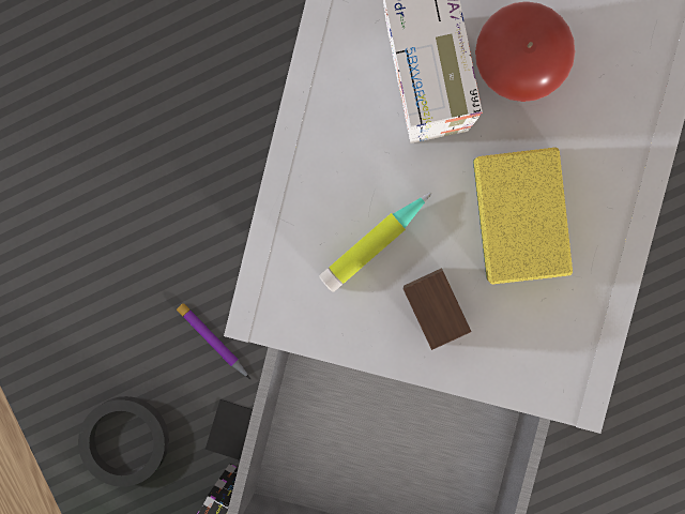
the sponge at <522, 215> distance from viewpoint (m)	0.8
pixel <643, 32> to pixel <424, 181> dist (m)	0.2
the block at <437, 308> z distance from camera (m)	0.8
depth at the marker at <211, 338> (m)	1.4
